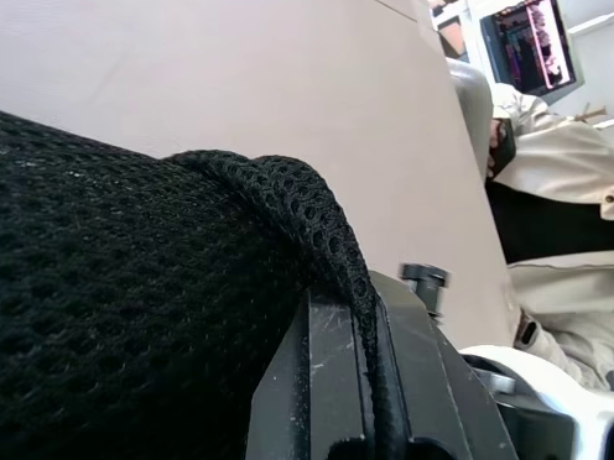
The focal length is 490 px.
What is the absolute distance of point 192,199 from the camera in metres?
0.093

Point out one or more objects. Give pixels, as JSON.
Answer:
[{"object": "seated person", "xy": [571, 241]}]

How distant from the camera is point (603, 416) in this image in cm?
10.7

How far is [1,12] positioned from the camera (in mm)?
123

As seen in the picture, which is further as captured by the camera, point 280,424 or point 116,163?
point 116,163

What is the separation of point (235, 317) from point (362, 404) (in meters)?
0.030

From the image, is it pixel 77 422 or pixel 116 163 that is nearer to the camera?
pixel 77 422

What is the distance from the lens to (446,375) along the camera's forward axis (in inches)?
2.54

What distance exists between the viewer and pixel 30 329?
6.1 cm

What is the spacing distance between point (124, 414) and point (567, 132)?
115.0 centimetres

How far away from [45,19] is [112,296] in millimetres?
104

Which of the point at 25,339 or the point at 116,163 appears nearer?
the point at 25,339

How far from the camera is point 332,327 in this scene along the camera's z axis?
0.230 feet

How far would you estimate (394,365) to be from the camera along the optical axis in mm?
65

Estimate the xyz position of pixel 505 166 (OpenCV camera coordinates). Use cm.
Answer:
(41.2, -13.2, 102.3)

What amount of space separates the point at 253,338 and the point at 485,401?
39 mm

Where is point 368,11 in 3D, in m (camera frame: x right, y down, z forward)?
(0.047, -0.169, 0.385)

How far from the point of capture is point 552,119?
1074 mm
